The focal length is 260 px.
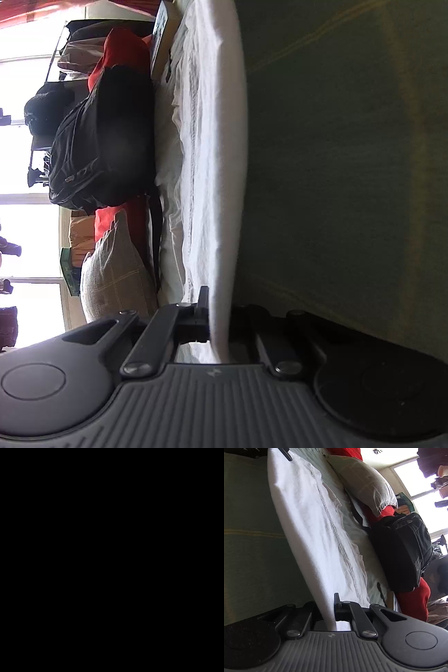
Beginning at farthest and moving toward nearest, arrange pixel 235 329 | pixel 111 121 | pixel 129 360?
pixel 111 121 → pixel 235 329 → pixel 129 360

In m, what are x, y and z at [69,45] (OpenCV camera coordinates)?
(-1.094, -1.314, 1.266)

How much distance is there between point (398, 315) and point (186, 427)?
80 millimetres

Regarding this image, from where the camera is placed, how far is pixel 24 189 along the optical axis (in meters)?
1.928

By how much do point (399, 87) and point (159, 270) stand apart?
48.1 cm

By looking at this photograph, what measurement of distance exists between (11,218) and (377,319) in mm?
2767

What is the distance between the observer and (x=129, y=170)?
1.657 feet

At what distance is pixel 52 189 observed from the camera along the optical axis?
1.940 feet

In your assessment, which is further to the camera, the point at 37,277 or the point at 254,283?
the point at 37,277

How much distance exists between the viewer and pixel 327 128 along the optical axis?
4.12 inches

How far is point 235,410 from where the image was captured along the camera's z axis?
1.77 inches

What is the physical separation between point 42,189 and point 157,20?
2.110m

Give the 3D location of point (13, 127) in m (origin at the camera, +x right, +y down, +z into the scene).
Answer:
(-2.095, -1.005, 1.802)

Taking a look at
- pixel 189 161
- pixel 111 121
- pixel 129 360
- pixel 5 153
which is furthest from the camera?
pixel 5 153

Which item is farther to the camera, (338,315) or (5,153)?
(5,153)

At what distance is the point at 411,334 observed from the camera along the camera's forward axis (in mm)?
67

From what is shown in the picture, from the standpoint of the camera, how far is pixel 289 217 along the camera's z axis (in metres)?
0.132

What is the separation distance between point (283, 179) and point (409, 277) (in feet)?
0.275

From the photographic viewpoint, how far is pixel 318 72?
0.346 feet

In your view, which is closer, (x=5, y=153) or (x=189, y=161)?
(x=189, y=161)

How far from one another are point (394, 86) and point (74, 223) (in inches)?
73.26

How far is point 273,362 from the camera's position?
0.061m

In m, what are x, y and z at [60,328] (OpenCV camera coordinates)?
(-1.633, 1.035, 2.035)
